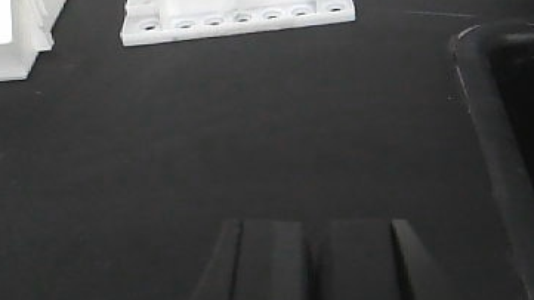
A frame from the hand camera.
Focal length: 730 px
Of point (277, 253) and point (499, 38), point (277, 253) is higher.
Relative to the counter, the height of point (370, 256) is 27.8 centimeters.
